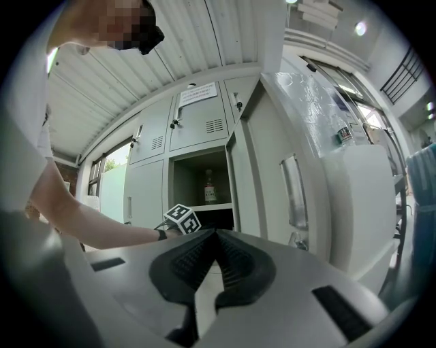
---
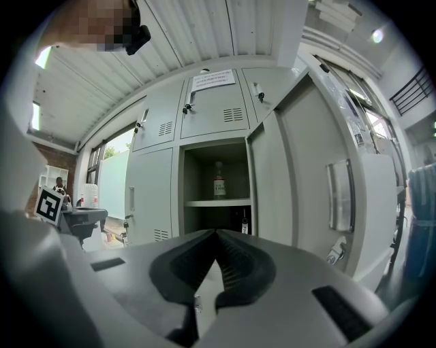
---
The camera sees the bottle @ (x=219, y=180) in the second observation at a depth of 521 mm.
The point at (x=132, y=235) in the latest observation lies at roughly 350 mm from the camera.
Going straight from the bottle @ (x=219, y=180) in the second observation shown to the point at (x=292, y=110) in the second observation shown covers 419 mm.
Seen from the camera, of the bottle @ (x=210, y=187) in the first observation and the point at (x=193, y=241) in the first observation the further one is the bottle @ (x=210, y=187) in the first observation.
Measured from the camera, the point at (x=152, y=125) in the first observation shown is 486 mm away.
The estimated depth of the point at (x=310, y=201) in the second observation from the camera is 129 mm.
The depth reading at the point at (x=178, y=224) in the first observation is 238 mm.
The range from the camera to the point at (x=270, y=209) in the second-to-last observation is 163 mm.
